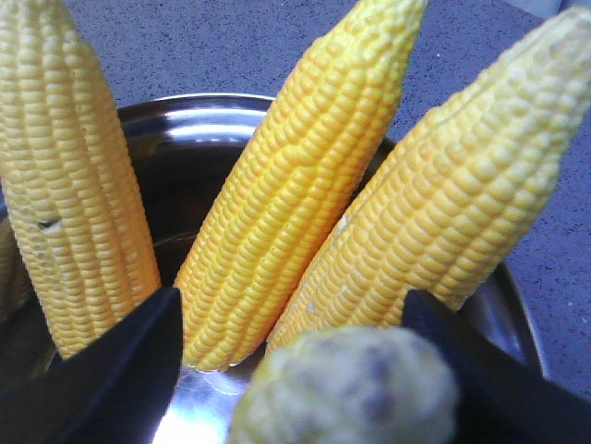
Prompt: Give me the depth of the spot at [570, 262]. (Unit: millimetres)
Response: 307 mm

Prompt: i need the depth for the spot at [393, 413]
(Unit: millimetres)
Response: 70 mm

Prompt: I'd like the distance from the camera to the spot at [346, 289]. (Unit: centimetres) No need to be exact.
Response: 15 cm

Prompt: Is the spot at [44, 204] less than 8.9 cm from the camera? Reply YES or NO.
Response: NO

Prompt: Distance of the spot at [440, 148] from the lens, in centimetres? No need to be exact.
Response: 12 cm

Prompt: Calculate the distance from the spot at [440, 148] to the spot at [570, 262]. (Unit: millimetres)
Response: 241 mm

